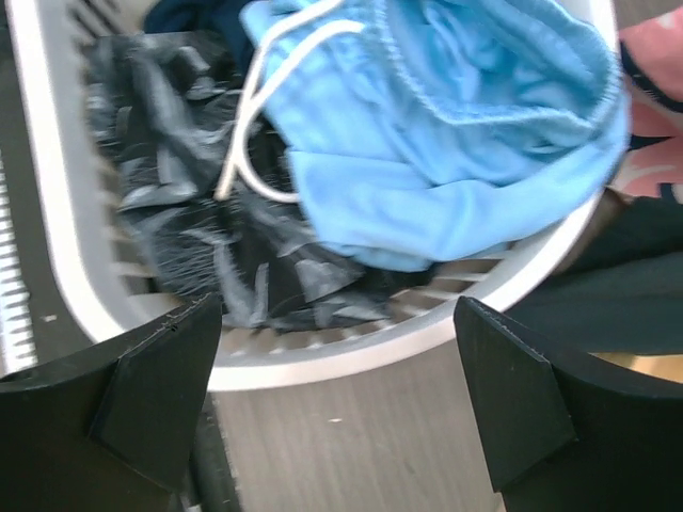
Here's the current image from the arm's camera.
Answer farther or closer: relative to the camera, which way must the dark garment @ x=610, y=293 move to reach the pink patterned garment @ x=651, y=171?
farther
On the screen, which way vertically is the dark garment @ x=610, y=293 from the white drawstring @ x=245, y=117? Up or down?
down
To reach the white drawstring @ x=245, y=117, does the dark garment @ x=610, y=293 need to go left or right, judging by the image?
left
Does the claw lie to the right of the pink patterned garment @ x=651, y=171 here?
no
